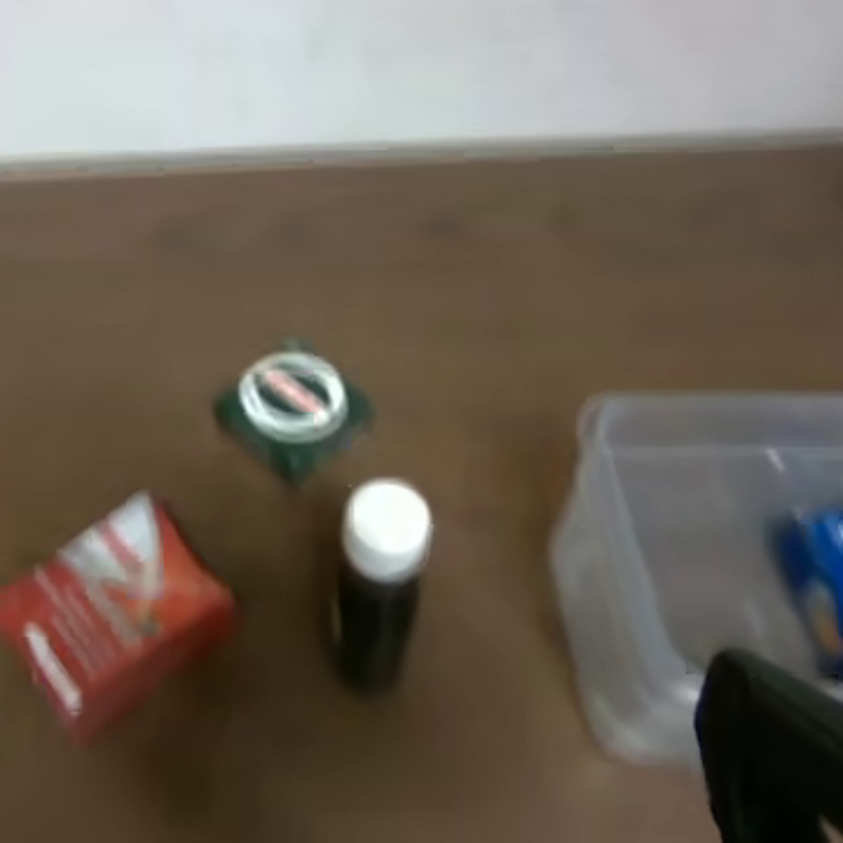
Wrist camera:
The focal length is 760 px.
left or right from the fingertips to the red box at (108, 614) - Left.
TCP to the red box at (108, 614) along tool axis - 7 in.
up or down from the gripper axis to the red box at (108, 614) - Down.
